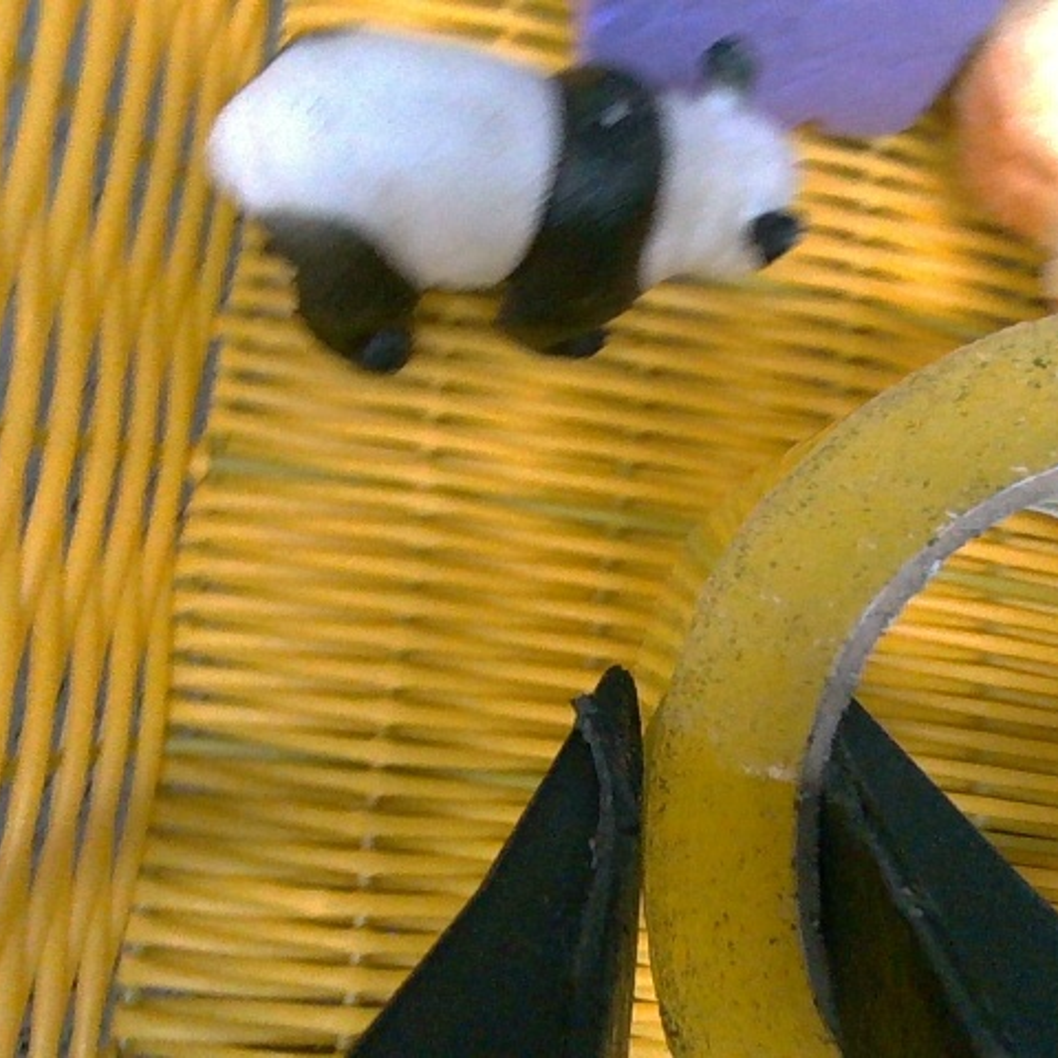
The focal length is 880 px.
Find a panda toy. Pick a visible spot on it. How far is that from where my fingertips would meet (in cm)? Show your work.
Where the fingertips would meet: pixel (720, 702), depth ≈ 10.2 cm
Panda toy: pixel (503, 186), depth ≈ 10.8 cm
Ahead = object depth - fingertip depth = 10.8 - 10.2 = 0.6 cm
Right of the fingertips ≈ -2.6 cm
Down from the fingertips ≈ -6.2 cm
Distance = √(ahead² + right² + down²) = √(0.6² + (-2.6)² + (-6.2)²) = 6.7 cm
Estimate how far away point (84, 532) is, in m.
0.120
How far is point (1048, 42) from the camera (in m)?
0.125
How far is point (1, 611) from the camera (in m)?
0.109
